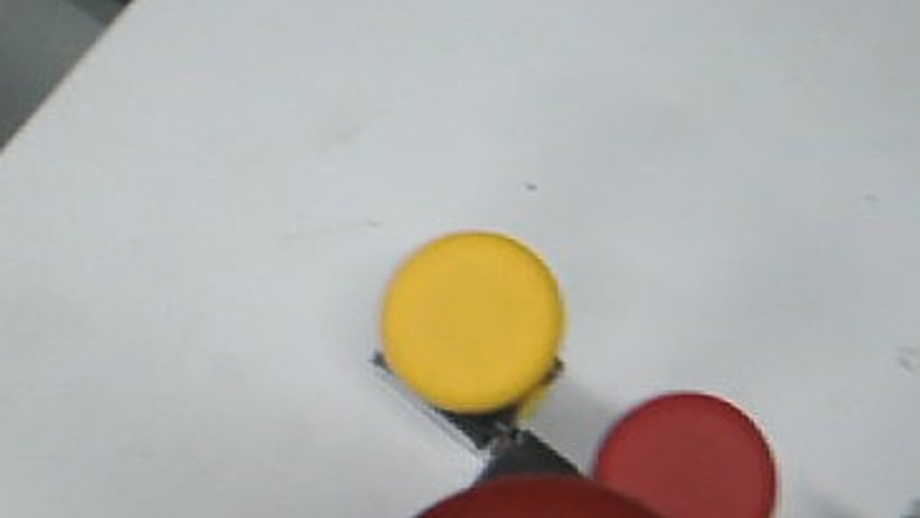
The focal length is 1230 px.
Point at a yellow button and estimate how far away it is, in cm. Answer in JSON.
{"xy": [473, 313], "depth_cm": 25.0}
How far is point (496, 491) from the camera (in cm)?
11.5
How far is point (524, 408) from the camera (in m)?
0.285
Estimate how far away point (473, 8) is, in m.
0.344
